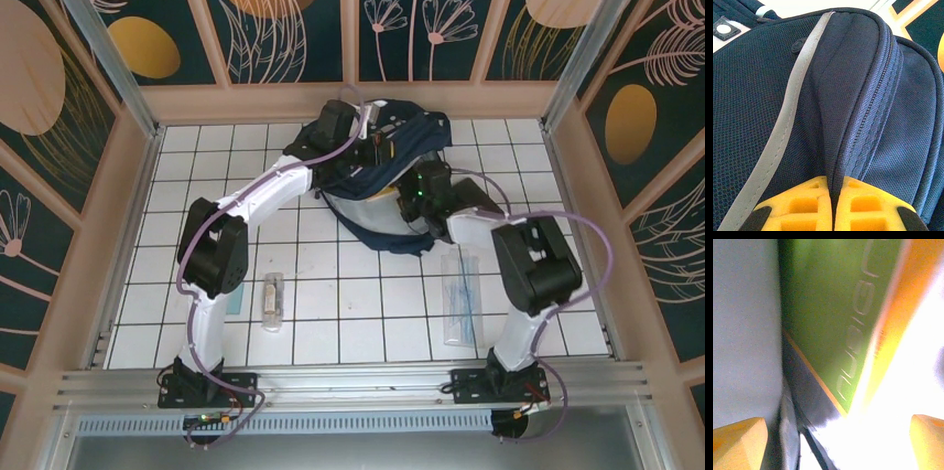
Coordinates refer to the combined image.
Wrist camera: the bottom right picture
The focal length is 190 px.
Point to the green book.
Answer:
(833,306)

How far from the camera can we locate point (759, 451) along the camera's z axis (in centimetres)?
8.7

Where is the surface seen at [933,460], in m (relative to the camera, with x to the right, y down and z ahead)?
(0.040, 0.041, 0.071)

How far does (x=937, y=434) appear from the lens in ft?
0.23

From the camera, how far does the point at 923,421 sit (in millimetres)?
78

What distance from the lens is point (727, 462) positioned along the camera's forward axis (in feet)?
0.21

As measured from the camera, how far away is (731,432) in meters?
0.07

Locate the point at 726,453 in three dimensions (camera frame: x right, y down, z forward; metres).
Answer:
(-0.033, 0.033, 0.062)

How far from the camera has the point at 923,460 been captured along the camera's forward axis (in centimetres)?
7.8

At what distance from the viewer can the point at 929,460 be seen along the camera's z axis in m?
0.07

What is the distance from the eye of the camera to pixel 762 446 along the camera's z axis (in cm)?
9.0
